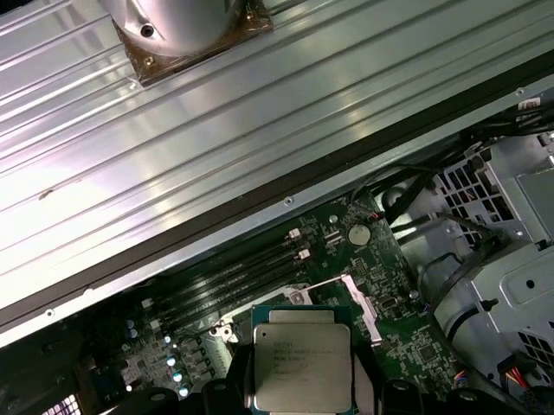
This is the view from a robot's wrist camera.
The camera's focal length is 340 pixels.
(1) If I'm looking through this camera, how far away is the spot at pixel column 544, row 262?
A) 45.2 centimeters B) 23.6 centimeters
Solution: B) 23.6 centimeters
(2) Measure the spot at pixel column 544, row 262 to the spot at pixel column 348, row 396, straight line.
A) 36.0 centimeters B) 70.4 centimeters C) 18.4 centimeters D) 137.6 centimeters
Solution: C) 18.4 centimeters
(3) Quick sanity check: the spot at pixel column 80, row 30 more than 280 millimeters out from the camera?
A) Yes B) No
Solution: A) Yes
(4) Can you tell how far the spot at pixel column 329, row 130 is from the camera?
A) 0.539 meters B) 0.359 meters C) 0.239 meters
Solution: B) 0.359 meters
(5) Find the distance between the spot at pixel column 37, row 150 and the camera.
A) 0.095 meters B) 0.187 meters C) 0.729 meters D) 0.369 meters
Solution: D) 0.369 meters
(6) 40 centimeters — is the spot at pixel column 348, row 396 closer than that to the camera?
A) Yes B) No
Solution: A) Yes
